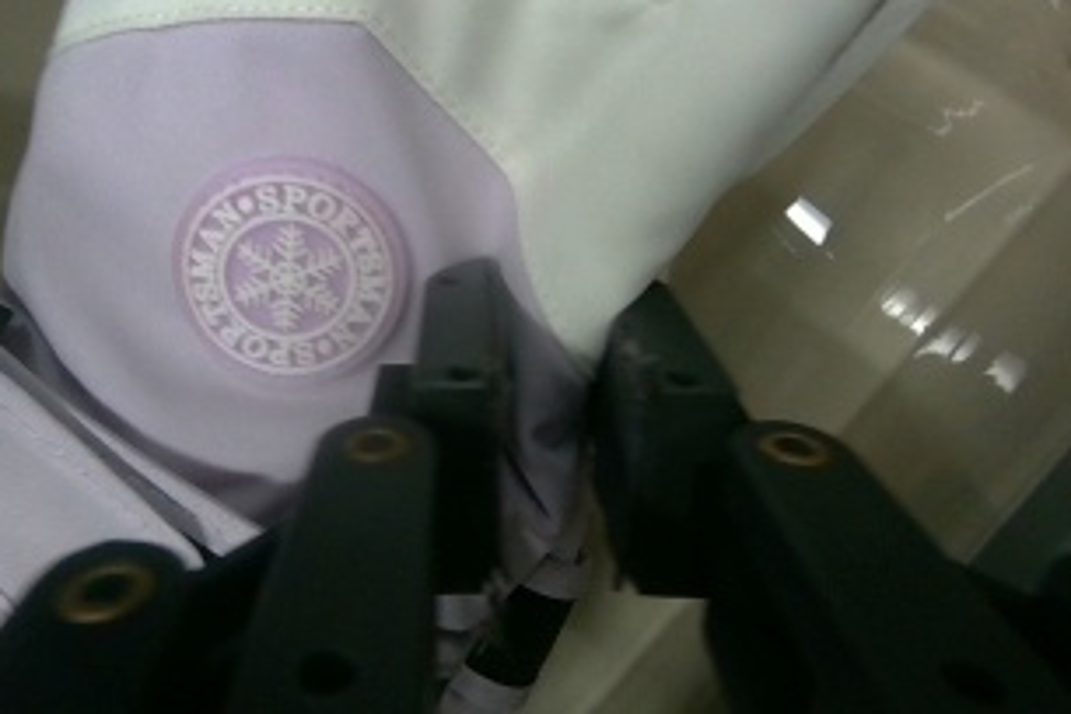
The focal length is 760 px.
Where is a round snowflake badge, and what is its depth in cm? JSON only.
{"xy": [288, 239], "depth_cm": 8.1}
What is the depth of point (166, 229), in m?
0.083
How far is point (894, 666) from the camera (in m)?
0.045
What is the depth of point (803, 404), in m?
0.147
